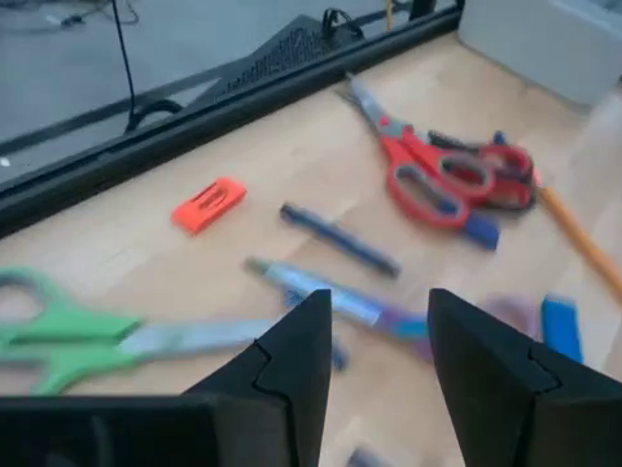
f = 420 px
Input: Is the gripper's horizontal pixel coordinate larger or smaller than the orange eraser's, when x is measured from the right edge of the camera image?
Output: smaller
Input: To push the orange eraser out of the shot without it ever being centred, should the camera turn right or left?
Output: right
